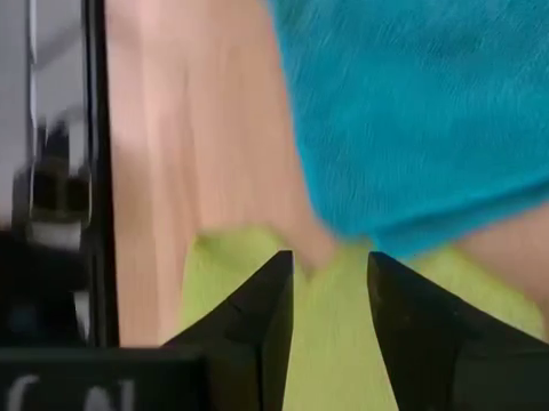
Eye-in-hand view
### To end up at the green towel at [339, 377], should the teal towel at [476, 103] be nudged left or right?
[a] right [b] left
[b] left

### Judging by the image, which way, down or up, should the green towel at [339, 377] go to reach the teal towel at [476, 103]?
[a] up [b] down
[a] up

